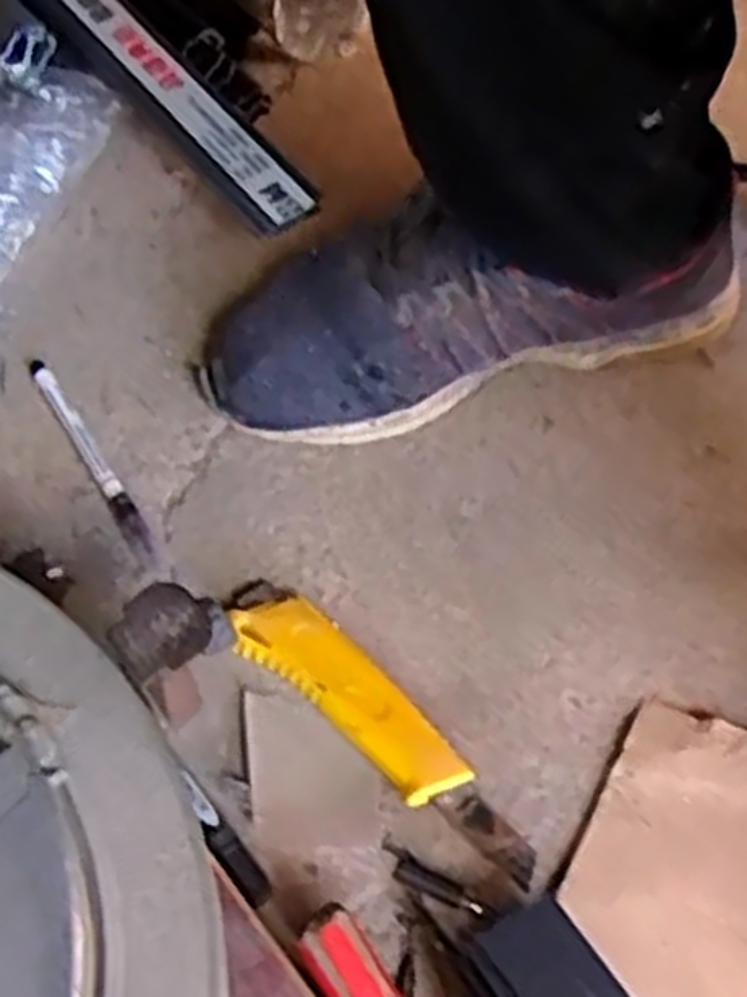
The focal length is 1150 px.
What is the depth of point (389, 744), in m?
0.507
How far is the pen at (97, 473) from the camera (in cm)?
59.1
